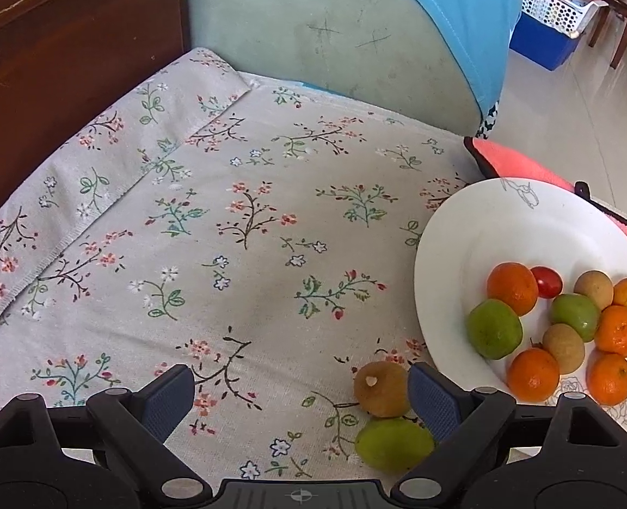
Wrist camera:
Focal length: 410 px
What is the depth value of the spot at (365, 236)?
10.7 in
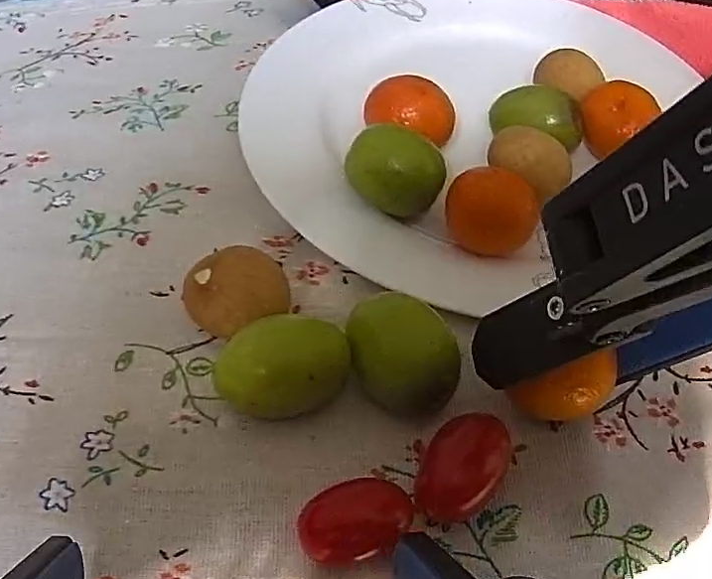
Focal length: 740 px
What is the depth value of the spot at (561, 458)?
7.6 in
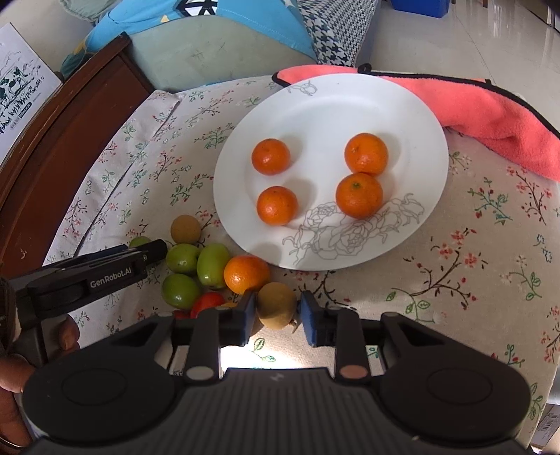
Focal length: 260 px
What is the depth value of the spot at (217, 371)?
2.3 in
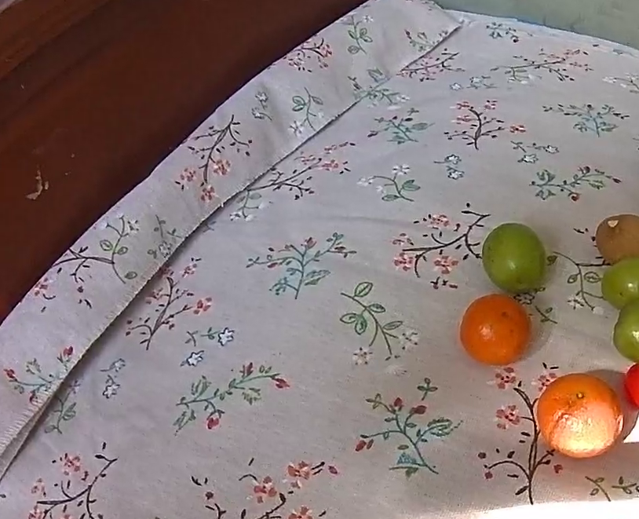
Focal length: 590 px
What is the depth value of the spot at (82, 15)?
10.7 in
